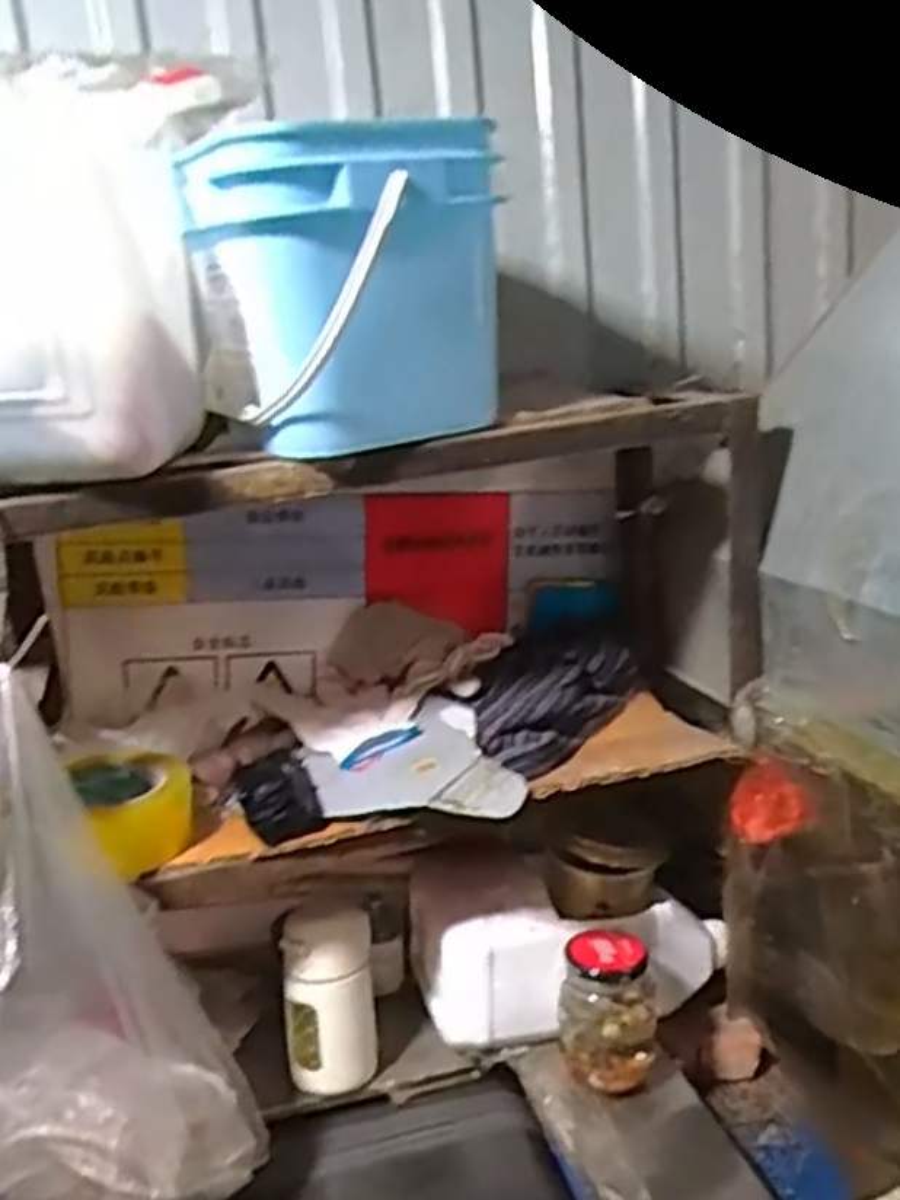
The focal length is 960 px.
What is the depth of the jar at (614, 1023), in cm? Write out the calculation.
Endpoints: (608, 929), (608, 1095)
Physical size ≈ 14.3 cm
Size in pixels = 1095 - 929 = 166 px
Distance = focal length · physical size / size in pixels = 960 · 14.3 / 166 = 82.7 cm
